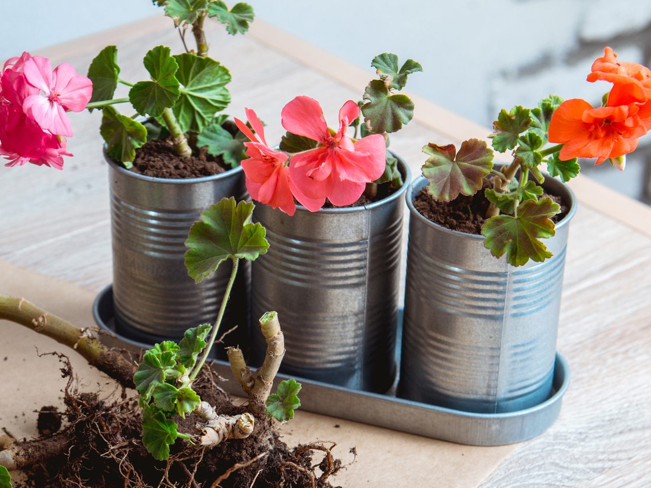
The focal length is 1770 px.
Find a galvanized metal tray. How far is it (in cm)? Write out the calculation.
Location: (390, 404)
Endpoints: (95, 323), (545, 429)
Span in the image = sqrt((545 - 95)**2 + (429 - 323)**2) = 462 px
Real span ~ 27.5 cm
Depth = focal length * real span / span in the image = 1770 * 27.5 / 462 = 105.4 cm
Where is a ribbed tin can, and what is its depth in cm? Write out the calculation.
Location: (479, 316)
Endpoints: (467, 410), (548, 179)
Span in the image = sqrt((548 - 467)**2 + (410 - 179)**2) = 245 px
Real span ~ 14.0 cm
Depth = focal length * real span / span in the image = 1770 * 14.0 / 245 = 101.1 cm
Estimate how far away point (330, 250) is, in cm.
101.8
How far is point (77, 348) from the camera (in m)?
1.08
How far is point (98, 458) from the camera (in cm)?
102.0
